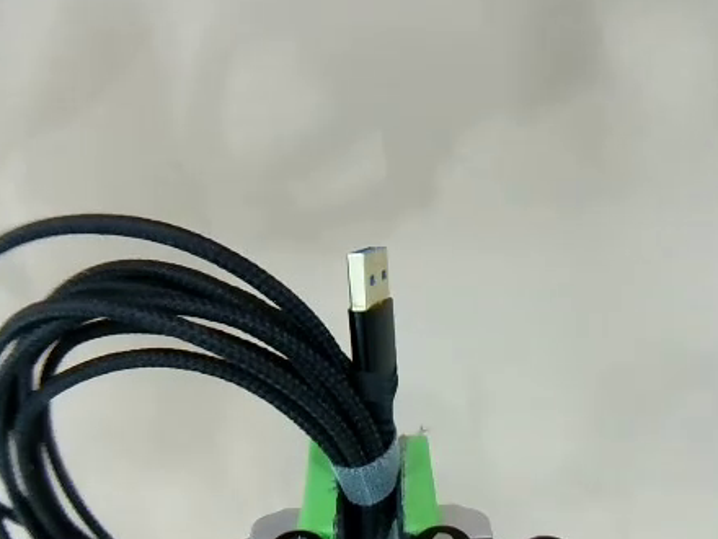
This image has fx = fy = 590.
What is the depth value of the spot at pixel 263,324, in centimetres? Its depth is about 12 centimetres.
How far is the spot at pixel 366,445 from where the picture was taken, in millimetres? The spot at pixel 366,445 sits about 126 millimetres away.
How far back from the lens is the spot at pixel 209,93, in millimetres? Roughly 277 millimetres.
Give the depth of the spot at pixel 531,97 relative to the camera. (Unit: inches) The spot at pixel 531,97 sits about 10 inches away.
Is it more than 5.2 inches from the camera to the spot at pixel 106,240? Yep
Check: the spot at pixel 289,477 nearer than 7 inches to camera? Nope
